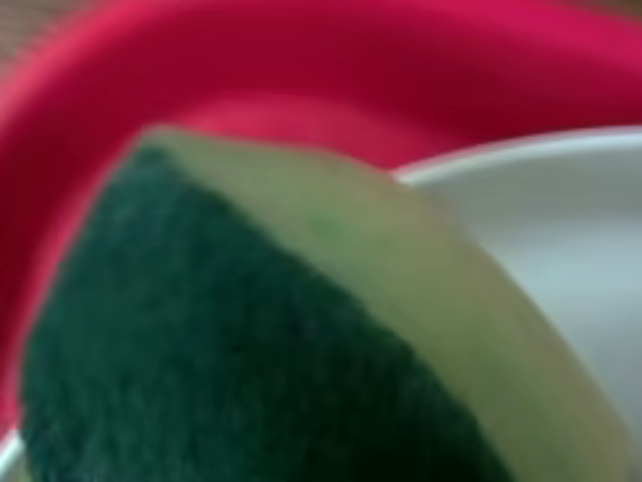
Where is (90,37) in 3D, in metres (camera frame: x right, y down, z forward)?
(-0.027, -0.024, 0.099)

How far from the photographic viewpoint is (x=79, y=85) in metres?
0.102

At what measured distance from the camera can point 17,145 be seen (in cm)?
10.0

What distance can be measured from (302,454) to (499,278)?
0.128ft

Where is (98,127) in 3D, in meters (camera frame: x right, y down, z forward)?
(-0.029, -0.015, 0.108)

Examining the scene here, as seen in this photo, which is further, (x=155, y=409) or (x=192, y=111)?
(x=192, y=111)

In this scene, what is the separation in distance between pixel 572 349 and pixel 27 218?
0.238 feet

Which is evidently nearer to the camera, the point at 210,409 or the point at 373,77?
the point at 210,409

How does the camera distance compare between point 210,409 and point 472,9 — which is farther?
point 472,9

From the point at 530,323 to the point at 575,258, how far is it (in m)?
0.010

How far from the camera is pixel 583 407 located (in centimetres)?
11.6

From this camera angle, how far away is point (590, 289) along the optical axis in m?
0.117

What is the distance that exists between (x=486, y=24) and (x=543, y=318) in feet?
0.121

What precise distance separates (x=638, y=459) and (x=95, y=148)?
8.2 cm

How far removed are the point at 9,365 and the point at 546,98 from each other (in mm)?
78

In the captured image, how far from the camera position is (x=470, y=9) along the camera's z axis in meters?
0.109

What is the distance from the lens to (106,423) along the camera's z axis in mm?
76

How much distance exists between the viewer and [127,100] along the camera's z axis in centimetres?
10.8

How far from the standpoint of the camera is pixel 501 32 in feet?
0.361

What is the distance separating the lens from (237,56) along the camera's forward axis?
11.1 cm

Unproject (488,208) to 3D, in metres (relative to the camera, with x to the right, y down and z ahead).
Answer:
(0.020, -0.004, 0.112)
